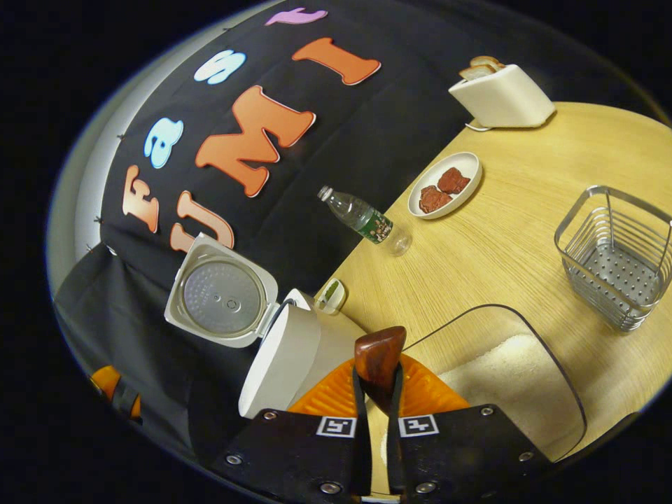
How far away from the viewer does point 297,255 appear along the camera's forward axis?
2.700 feet

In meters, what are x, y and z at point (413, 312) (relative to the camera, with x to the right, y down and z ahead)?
(0.125, 0.114, 0.340)

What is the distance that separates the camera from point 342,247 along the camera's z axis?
80.7cm

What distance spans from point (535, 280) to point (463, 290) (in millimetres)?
110

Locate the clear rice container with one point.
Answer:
[520,379]

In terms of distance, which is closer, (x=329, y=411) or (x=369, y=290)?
(x=329, y=411)

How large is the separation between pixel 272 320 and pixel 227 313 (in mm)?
104

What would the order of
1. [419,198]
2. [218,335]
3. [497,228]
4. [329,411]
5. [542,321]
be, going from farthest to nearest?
[419,198], [218,335], [497,228], [542,321], [329,411]

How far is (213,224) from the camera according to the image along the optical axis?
749 mm

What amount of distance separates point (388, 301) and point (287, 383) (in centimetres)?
27.6

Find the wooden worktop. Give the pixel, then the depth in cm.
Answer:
(541, 231), 19.6 cm

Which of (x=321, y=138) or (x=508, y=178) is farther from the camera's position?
(x=321, y=138)

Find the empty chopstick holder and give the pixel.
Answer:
(617,256)

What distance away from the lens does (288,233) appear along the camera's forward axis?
0.778 m

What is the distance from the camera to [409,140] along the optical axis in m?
0.609

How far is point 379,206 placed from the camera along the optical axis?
730 mm

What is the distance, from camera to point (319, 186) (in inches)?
27.33

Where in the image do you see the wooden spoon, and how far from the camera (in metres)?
(378, 364), 0.099 metres

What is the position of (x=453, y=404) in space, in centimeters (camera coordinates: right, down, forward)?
(4.7, 7.6, 6.5)

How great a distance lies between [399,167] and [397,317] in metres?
0.539

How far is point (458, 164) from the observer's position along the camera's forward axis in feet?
1.447
